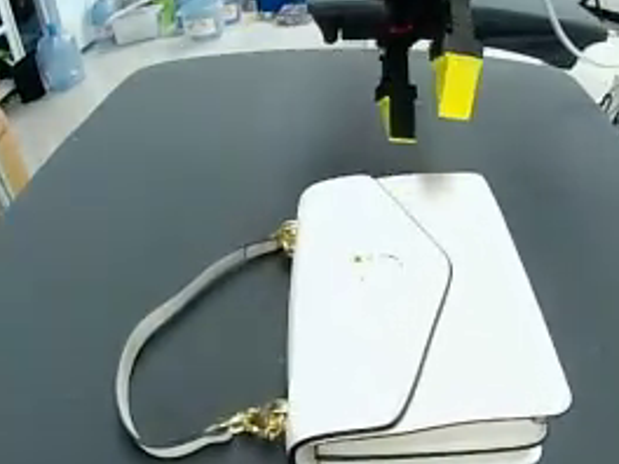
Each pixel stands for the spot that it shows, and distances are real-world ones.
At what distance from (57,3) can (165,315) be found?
4258mm

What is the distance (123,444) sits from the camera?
0.263 meters

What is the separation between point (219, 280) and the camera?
367 millimetres

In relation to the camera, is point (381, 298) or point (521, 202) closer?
point (381, 298)

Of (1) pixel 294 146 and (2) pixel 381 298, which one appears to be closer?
(2) pixel 381 298

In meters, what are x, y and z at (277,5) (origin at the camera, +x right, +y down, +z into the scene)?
(-0.274, -1.928, 3.876)

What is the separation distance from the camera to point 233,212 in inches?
17.02

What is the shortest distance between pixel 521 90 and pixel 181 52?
3318 mm

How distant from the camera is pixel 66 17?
11.902 ft

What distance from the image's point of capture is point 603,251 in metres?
0.368

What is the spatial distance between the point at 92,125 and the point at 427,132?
17.22 inches

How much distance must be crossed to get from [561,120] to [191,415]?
0.539m

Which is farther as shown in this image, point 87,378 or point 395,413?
point 87,378

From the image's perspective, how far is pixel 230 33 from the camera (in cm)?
370.1

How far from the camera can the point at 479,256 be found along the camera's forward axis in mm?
284

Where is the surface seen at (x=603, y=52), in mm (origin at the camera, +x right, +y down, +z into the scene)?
(2083, -1459, 3043)

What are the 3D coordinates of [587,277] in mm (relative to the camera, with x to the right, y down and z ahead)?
(216, 26, 345)

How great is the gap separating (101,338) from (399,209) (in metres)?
0.226

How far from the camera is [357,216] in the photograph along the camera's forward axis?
32.5cm

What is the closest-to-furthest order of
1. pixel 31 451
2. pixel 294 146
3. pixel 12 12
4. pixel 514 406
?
pixel 514 406 < pixel 31 451 < pixel 294 146 < pixel 12 12

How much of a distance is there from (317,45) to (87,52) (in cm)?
218.5

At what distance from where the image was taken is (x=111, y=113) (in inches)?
25.70

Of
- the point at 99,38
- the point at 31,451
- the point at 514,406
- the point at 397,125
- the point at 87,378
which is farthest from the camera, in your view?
the point at 99,38
